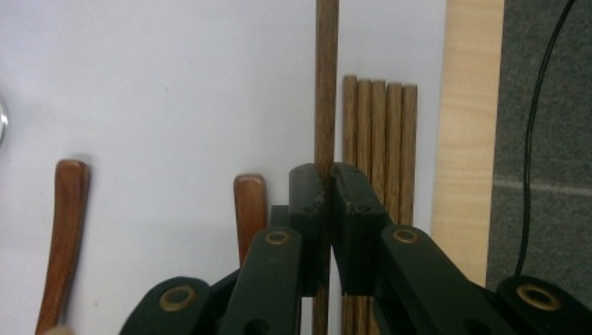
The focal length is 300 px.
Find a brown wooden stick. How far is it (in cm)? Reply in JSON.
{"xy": [73, 173], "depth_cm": 15.3}
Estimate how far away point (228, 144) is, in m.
0.158
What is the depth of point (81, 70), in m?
0.164
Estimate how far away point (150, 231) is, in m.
0.156
